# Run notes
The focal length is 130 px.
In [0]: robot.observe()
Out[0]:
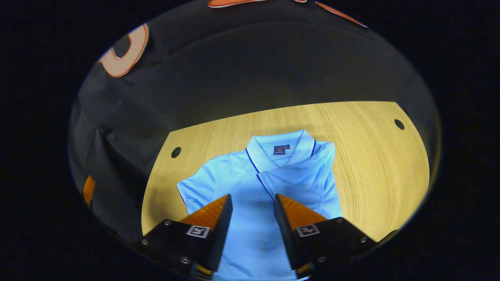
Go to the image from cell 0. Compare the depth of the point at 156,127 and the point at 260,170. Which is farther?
The point at 156,127, it's more distant.
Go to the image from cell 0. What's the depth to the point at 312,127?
Roughly 31.5 centimetres.
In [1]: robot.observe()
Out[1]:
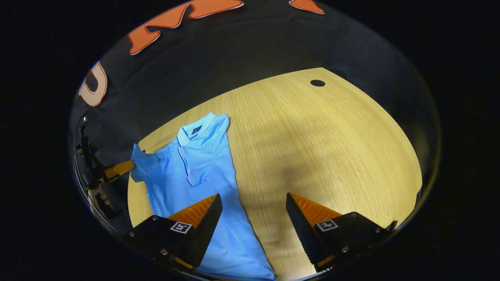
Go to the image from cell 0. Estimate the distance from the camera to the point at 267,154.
29.7 centimetres or so.
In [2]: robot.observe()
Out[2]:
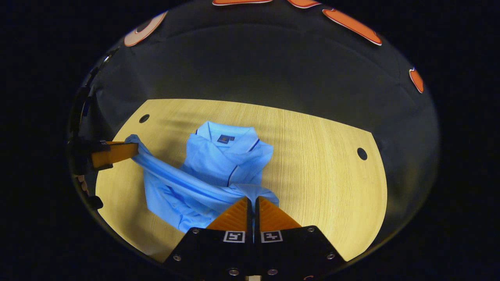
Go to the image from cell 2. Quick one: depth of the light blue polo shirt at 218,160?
About 26.8 centimetres.
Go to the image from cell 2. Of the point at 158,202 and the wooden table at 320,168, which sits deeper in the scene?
That's the wooden table at 320,168.
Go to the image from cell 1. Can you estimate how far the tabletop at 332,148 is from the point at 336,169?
Straight line: 5.0 centimetres.
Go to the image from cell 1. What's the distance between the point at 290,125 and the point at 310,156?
Looks like 9.7 centimetres.
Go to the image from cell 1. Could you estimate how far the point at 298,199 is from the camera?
11.9 centimetres from the camera.
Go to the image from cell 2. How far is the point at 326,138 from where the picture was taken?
About 34.0 centimetres from the camera.
